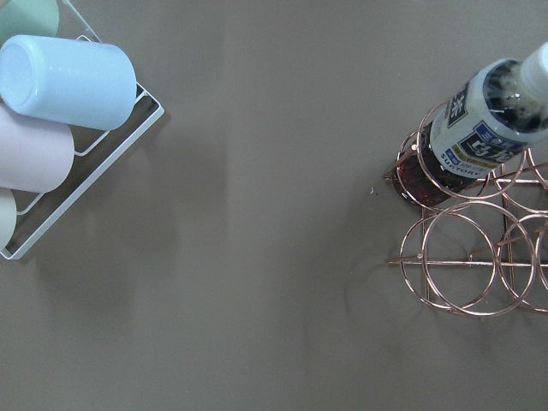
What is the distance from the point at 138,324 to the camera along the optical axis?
411mm

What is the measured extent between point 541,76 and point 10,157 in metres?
0.363

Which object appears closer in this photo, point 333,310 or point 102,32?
point 333,310

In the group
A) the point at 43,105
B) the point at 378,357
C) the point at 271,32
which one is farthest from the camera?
the point at 271,32

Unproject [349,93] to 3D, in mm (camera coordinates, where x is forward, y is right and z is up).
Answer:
(450, 85, 129)

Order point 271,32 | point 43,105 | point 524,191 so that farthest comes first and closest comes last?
1. point 271,32
2. point 524,191
3. point 43,105

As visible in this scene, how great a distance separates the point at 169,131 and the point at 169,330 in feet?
0.704

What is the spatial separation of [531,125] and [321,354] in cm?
27.7

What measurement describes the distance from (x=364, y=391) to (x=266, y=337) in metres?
0.110

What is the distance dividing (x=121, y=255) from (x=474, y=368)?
1.249ft

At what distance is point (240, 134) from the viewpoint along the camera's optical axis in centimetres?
44.4

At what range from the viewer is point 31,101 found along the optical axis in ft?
0.965

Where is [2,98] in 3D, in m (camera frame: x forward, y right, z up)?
(0.304, -0.209, 0.084)

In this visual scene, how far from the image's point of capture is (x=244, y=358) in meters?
0.403

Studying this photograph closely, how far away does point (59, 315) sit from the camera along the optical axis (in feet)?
1.358

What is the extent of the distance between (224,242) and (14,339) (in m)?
0.238

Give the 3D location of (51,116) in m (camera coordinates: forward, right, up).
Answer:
(0.317, -0.177, 0.073)

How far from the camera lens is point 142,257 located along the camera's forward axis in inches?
16.65

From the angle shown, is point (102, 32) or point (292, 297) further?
point (102, 32)

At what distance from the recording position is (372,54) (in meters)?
0.458

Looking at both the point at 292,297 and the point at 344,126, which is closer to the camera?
the point at 292,297

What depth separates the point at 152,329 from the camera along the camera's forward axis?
41.0 centimetres

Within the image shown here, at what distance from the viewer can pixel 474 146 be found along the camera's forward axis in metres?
0.275
